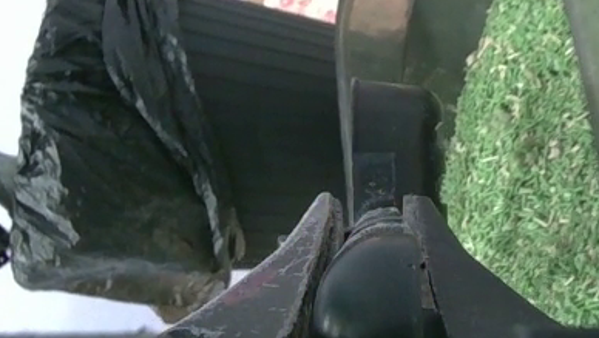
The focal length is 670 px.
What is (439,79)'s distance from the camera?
39.9cm

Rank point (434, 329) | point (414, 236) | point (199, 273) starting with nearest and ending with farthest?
point (434, 329) → point (414, 236) → point (199, 273)

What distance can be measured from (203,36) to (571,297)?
0.267 metres

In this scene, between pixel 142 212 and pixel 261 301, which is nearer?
pixel 261 301

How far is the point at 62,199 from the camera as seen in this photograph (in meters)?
0.389

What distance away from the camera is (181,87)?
40.0 centimetres

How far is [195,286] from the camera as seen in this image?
458mm

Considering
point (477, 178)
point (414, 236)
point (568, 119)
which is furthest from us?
point (477, 178)

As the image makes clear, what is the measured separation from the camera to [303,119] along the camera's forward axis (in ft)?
1.451

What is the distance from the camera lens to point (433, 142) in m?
0.190

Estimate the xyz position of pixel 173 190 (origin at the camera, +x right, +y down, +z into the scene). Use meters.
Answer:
(-0.072, 0.012, 0.408)

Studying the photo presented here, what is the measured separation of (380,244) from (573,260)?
0.215 m

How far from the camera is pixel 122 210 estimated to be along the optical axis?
15.76 inches

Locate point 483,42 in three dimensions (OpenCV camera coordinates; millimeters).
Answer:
(112, -77, 390)

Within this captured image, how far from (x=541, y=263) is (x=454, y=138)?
110 millimetres

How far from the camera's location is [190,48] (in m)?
0.414

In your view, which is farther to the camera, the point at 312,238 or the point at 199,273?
the point at 199,273

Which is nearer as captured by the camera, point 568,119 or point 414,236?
point 414,236

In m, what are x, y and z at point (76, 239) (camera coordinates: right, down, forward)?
(-0.123, 0.039, 0.400)

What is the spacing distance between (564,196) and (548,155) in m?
0.025

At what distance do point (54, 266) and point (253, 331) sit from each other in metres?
0.363

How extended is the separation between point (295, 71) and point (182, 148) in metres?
0.097

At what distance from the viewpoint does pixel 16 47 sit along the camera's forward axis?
3.133 ft
